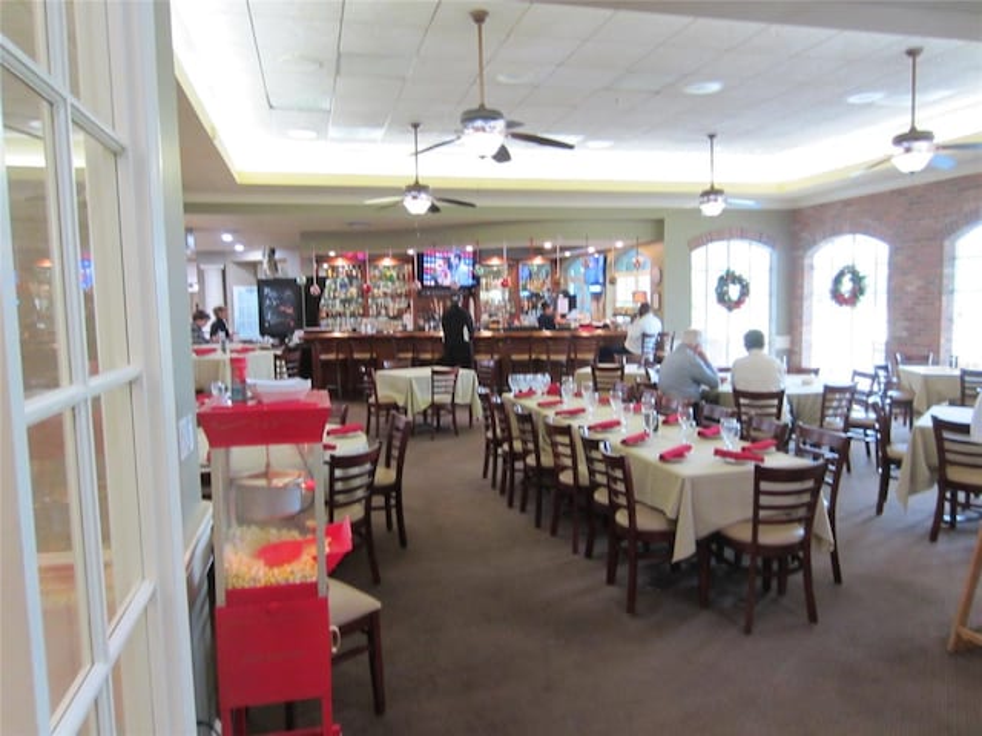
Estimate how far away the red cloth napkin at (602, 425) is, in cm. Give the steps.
Edge pixels: (587, 429), (620, 422)
Real size ~ 25.8 cm
Size in the image = sqrt((620 - 587)**2 + (429 - 422)**2) = 34 px
Focal length ~ 680 px
Distance = focal length * real size / size in the image = 680 * 25.8 / 34 = 516.0 cm
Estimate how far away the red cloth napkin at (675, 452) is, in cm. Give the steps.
Edge pixels: (659, 458), (692, 447)
Real size ~ 21.5 cm
Size in the image = sqrt((692 - 659)**2 + (458 - 447)**2) = 35 px
Distance = focal length * real size / size in the image = 680 * 21.5 / 35 = 417.7 cm
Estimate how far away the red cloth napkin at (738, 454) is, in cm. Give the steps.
Edge pixels: (714, 454), (763, 457)
Real size ~ 30.0 cm
Size in the image = sqrt((763 - 714)**2 + (457 - 454)**2) = 49 px
Distance = focal length * real size / size in the image = 680 * 30.0 / 49 = 416.3 cm
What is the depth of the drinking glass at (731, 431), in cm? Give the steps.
Edge pixels: (730, 416), (730, 449)
Real size ~ 22.1 cm
Size in the image = 449 - 416 = 33 px
Distance = focal length * real size / size in the image = 680 * 22.1 / 33 = 455.4 cm
